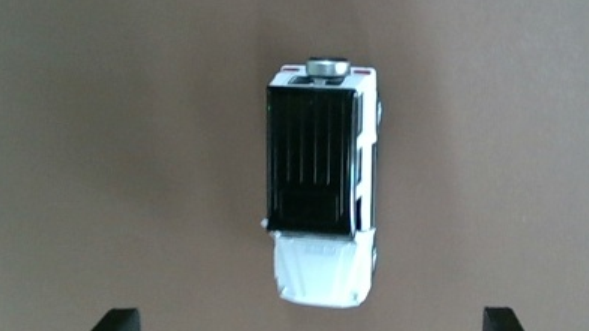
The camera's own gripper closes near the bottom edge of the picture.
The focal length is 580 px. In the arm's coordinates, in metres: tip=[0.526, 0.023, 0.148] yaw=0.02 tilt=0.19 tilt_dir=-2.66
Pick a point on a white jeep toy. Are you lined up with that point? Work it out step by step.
White jeep toy: pixel (321, 199)
Spot straight below the gripper: (368, 187)
Gap right in the image ≈ -0.020 m
Gap up in the image ≈ -0.003 m
Image right, in the arm's axes = (cos(yaw), sin(yaw)) = (cos(0.02), sin(0.02)) = (1.000, 0.020)
Image up, in the arm's axes = (-sin(yaw), cos(yaw)) = (-0.020, 1.000)
Move = gap right * image right + gap up * image up = -0.020 * (1.000, 0.020) + (-0.003) * (-0.020, 1.000) = (-0.020, -0.003) m
New position = tip + move = (0.526, 0.023) + (-0.020, -0.003) = (0.506, 0.020) m
Length of the move = sqrt((-0.020)^2 + (-0.003)^2) = 0.02022 m
Lined up (within 0.02 m)? 0.02022 >= 0.02, so no
